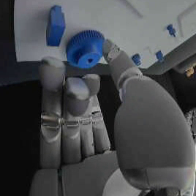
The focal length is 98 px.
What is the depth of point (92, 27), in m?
0.114
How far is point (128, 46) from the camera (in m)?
0.186
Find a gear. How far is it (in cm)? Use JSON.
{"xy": [85, 48], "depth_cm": 11.8}
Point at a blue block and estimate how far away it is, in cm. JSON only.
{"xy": [56, 25], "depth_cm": 6.4}
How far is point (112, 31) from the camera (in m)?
0.133
